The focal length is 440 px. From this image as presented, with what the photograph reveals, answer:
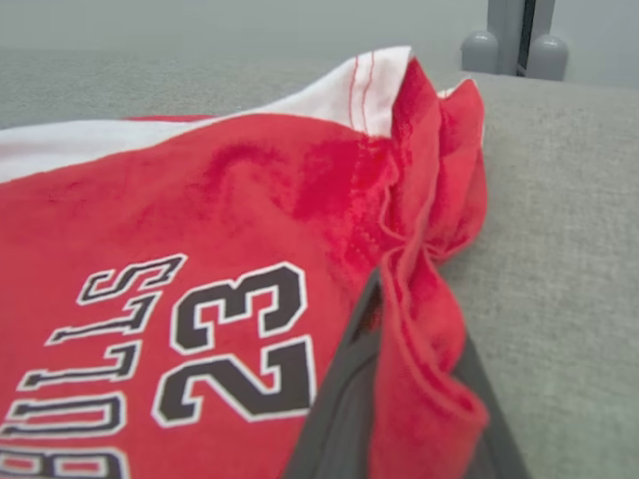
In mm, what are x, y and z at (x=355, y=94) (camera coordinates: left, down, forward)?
(-14, -55, 168)

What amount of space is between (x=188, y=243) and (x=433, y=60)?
402 mm

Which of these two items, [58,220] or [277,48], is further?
[277,48]

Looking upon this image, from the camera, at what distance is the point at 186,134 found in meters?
0.188

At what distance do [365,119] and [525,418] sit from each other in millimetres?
115

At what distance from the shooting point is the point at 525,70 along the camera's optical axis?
17.02 inches

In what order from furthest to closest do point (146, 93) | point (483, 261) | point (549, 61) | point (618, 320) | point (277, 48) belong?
point (277, 48) > point (549, 61) > point (146, 93) > point (483, 261) > point (618, 320)

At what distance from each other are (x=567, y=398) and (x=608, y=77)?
0.420 meters

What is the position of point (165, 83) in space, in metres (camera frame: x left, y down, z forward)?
(0.085, -0.089, 0.274)

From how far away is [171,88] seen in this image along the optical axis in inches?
10.53

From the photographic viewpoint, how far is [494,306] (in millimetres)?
127

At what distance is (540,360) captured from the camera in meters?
0.113

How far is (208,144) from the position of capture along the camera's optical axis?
0.178 meters

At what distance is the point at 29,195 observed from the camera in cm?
19.0

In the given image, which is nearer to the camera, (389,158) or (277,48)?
(389,158)

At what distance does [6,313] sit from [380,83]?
144 millimetres

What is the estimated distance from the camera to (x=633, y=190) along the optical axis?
150 millimetres

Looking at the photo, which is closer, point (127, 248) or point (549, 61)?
point (127, 248)

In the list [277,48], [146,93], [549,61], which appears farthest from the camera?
[277,48]

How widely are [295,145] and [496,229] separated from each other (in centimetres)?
7.9

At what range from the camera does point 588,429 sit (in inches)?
3.87

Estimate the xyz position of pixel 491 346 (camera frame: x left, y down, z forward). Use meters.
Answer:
(-0.049, 0.031, 0.118)

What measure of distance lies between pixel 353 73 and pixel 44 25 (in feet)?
2.255
